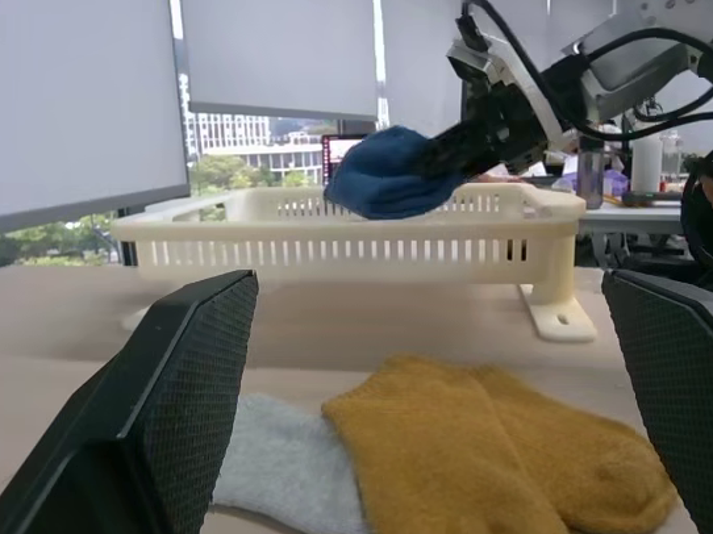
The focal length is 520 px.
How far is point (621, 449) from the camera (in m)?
0.232
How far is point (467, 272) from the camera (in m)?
0.387
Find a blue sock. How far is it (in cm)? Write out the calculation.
Pixel: (390, 172)
Endpoints: (355, 213), (434, 142)
Size in the image = √((434 − 355)² + (213 − 142)²) = 106 px
Physical size ≈ 7.3 cm
Distance = focal length × physical size ÷ size in the image = 520 × 7.3 ÷ 106 = 35.8 cm
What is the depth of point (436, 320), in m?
0.435
